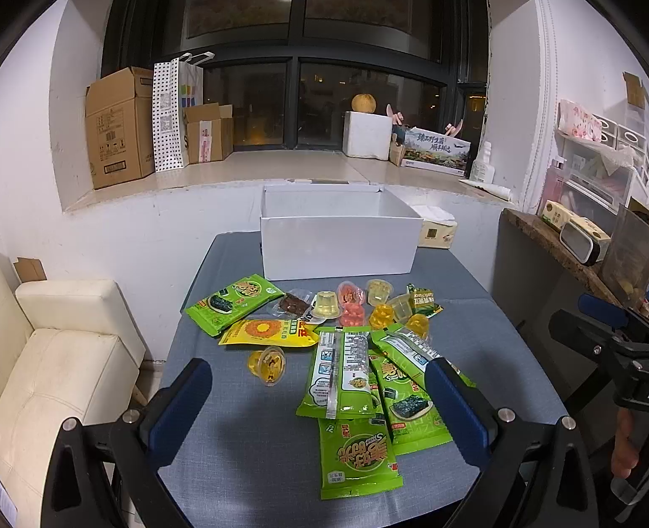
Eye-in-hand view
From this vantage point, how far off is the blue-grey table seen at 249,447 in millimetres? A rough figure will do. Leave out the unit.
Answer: 206
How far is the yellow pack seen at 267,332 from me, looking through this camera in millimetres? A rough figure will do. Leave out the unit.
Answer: 312
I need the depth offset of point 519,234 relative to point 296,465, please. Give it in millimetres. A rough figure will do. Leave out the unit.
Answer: 542
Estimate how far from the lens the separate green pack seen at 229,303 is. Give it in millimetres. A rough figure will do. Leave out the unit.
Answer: 369
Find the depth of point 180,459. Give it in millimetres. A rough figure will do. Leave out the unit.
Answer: 176
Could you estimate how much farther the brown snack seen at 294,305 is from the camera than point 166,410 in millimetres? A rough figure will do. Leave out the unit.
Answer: 313
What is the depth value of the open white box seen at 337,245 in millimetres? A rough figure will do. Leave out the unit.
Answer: 435
